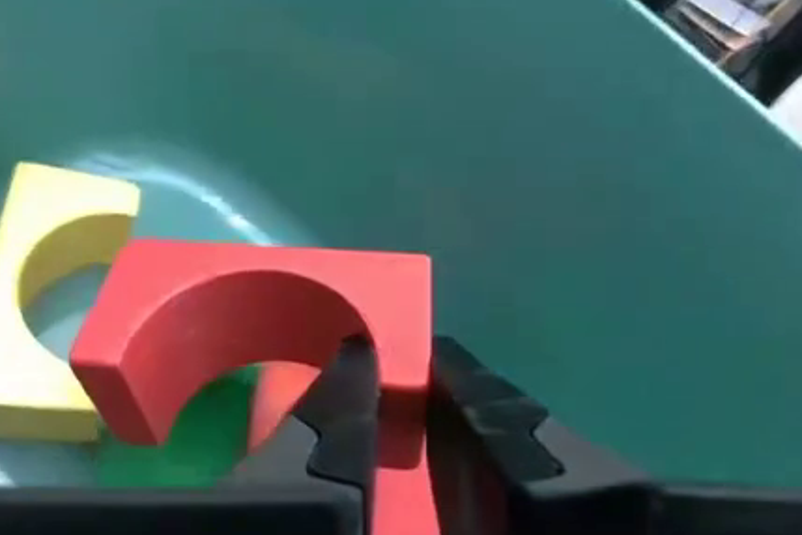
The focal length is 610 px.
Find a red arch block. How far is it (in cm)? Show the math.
Position in the image: (210, 307)
Endpoints: (81, 332), (427, 362)
Apparent span = √((427 - 81)² + (362 - 332)²) = 347 px
True span ≈ 5.9 cm
Depth = focal length · true span / apparent span = 610 · 5.9 / 347 = 10.4 cm
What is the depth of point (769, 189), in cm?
12.5
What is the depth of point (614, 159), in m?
0.14
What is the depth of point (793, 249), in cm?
13.0
